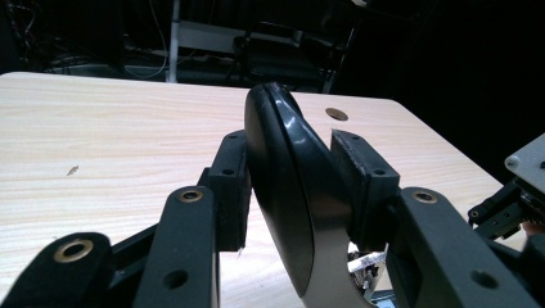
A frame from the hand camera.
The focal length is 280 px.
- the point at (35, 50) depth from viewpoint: 149 cm
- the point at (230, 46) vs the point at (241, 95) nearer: the point at (241, 95)
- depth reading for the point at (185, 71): 188 cm
